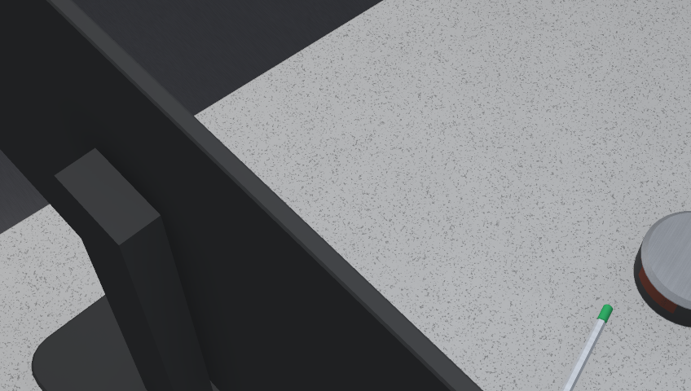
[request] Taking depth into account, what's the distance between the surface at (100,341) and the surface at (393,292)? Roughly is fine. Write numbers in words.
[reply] Twenty-two centimetres.
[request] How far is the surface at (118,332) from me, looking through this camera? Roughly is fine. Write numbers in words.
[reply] Seventy-nine centimetres.
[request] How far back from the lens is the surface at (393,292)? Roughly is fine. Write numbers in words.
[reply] Eighty-one centimetres.
